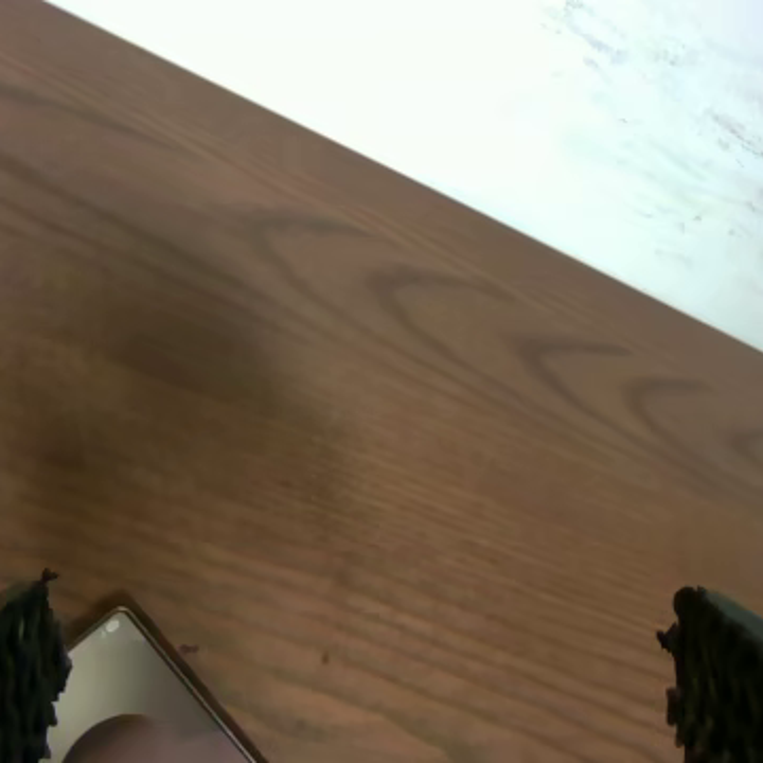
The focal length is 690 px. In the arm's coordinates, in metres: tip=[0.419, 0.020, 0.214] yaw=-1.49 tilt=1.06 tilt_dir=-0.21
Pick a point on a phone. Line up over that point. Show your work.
Phone: at (140, 717)
Going straight down, the gripper lands at: (119, 724)
Gap right in the image ≈ 0.008 m
Gap up in the image ≈ 0.003 m
Image right, in the arm's axes = (cos(yaw), sin(yaw)) = (cos(-1.49), sin(-1.49)) = (0.081, -0.997)
Image up, in the arm's axes = (-sin(yaw), cos(yaw)) = (0.997, 0.081)
Move = gap right × image right + gap up × image up = 0.008 × (0.081, -0.997) + 0.003 × (0.997, 0.081) = (0.004, -0.008) m
New position = tip + move = (0.419, 0.020) + (0.004, -0.008) = (0.423, 0.012) m
Distance to move = √(0.004² + (-0.008)²) = 0.009 m
Lined up already (within 0.02 m)? 0.009 < 0.02, so yes
